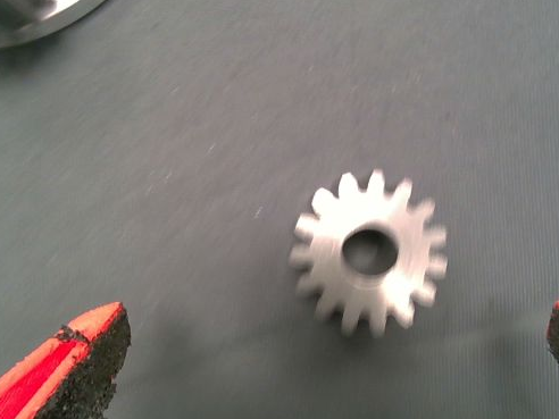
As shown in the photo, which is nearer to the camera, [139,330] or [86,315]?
[86,315]

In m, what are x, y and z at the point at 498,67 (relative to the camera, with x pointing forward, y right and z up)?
(0.134, 0.070, 0.045)

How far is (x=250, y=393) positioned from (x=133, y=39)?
0.382 feet

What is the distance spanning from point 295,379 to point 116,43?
11.9 cm

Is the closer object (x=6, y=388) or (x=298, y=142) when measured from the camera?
(x=6, y=388)

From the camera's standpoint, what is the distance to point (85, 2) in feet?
0.435

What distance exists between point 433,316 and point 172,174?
93mm

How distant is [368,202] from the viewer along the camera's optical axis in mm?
113

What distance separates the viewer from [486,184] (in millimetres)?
134

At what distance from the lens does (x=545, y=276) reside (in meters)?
0.134

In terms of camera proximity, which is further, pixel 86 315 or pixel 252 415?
pixel 252 415

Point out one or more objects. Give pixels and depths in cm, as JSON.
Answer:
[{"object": "small gear", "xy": [369, 251], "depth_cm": 13.1}]

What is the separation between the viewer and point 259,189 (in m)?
0.136

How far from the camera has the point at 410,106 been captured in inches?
5.31

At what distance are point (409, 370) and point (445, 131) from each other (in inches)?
3.01

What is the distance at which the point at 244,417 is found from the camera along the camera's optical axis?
0.138 meters

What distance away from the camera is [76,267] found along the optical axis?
138mm

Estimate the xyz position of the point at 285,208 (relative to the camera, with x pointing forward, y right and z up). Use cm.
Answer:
(13.6, 0.2, 0.0)
